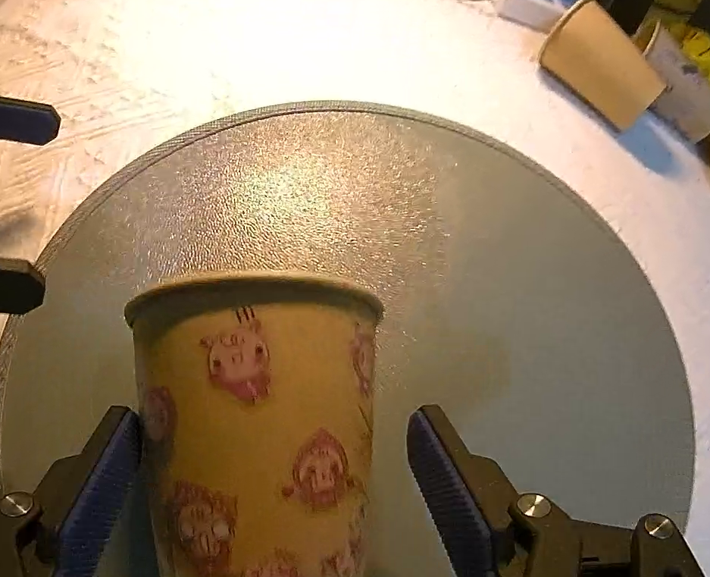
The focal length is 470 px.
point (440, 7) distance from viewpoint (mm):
311
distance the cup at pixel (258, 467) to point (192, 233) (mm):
121
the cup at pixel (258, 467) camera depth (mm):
88
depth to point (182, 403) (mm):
92
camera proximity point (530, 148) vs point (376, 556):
point (376, 556)
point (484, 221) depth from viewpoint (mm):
214
